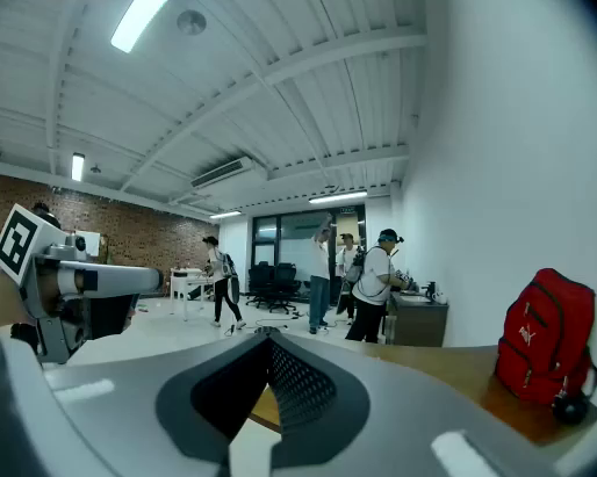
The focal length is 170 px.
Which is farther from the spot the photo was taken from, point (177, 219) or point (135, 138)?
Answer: point (177, 219)
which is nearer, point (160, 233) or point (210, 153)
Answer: point (210, 153)
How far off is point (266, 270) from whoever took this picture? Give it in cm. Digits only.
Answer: 440
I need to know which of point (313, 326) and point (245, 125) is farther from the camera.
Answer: point (313, 326)
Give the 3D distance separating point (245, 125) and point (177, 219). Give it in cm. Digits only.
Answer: 393
